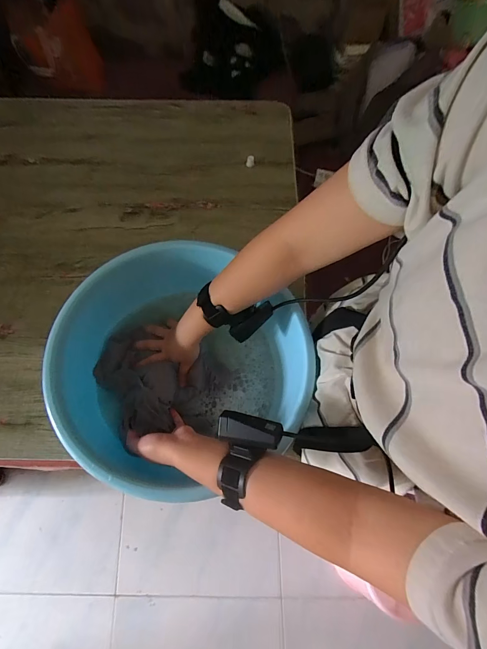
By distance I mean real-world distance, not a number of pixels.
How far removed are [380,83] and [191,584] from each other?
7.193 ft

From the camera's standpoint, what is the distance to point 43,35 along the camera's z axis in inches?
46.18

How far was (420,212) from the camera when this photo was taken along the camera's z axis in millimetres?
249

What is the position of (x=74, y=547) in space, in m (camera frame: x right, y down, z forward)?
(-0.684, 0.903, 1.065)

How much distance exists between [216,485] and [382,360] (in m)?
0.227

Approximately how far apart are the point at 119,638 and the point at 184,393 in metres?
1.247

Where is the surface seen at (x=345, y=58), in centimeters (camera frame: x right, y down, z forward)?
(55.1, -148.0, 198.2)

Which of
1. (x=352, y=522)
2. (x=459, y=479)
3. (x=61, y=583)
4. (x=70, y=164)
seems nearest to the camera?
(x=459, y=479)

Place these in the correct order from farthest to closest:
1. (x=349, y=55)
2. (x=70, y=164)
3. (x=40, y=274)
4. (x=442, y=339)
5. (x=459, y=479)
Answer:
1. (x=349, y=55)
2. (x=70, y=164)
3. (x=40, y=274)
4. (x=442, y=339)
5. (x=459, y=479)

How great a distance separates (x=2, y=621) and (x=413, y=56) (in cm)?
281.6

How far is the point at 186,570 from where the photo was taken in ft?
3.558

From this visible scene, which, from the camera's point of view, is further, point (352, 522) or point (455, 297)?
point (352, 522)

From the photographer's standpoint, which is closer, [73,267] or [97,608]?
[73,267]

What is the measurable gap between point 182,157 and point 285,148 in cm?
29.5

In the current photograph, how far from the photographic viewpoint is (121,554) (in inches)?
42.47

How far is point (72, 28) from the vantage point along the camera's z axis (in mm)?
1208

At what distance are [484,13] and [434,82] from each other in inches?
69.25

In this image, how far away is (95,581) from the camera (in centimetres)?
103.0

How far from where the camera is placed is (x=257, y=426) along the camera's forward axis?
0.335 metres

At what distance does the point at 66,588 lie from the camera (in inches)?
39.89

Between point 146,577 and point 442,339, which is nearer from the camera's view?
point 442,339

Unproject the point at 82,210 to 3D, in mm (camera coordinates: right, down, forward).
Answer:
(-391, -265, 724)

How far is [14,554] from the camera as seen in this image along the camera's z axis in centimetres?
103.9
